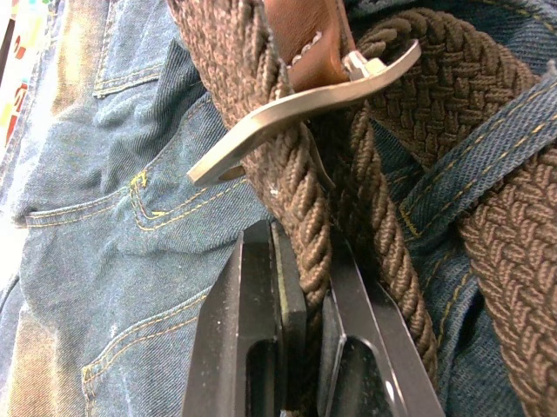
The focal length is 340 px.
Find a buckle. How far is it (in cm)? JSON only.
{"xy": [372, 76], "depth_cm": 6.4}
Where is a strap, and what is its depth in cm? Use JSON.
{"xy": [312, 34], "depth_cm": 6.9}
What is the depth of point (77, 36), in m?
0.265
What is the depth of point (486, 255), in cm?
7.7
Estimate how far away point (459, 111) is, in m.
0.084
